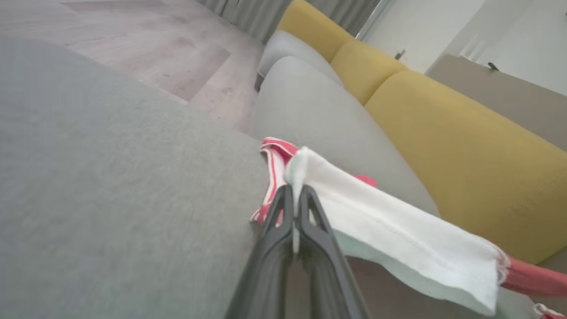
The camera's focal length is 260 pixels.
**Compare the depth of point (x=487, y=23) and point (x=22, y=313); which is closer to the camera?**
Point (x=22, y=313), I think.

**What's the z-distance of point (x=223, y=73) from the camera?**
The depth is 5.4 ft.

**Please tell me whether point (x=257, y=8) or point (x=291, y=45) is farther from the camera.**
Point (x=257, y=8) is more distant.

